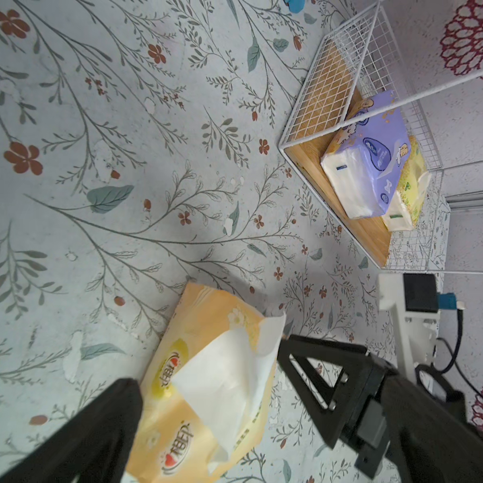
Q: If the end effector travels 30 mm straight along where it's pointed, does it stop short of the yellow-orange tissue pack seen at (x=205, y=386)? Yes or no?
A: Yes
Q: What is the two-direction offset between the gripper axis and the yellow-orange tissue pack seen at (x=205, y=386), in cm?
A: 3.7 cm left, 5.8 cm down
